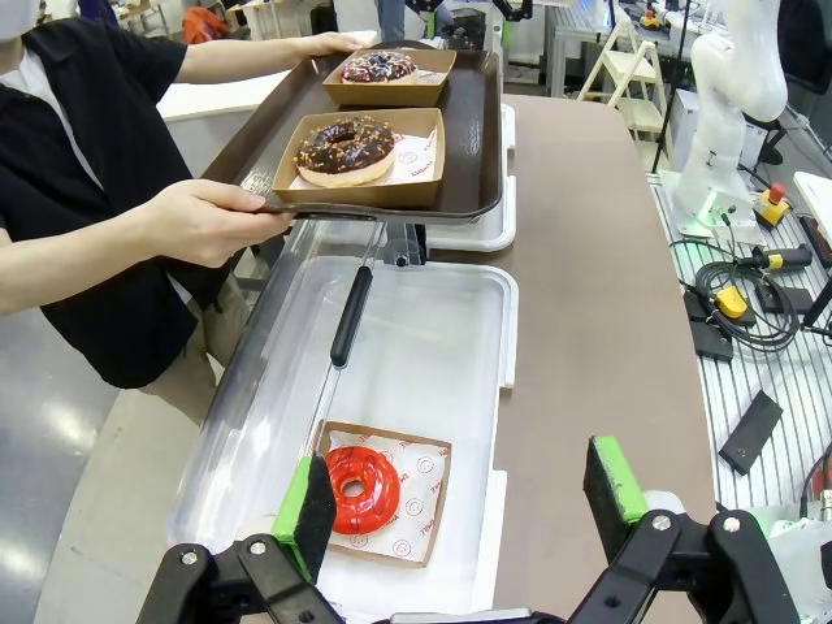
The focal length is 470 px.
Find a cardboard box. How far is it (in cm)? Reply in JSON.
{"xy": [417, 122], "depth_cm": 46.9}
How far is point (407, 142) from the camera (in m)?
0.46
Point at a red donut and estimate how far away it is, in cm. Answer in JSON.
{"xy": [362, 514], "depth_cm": 41.8}
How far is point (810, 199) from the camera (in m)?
0.81
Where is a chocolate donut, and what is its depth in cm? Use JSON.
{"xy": [347, 152], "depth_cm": 42.2}
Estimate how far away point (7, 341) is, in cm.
185.1
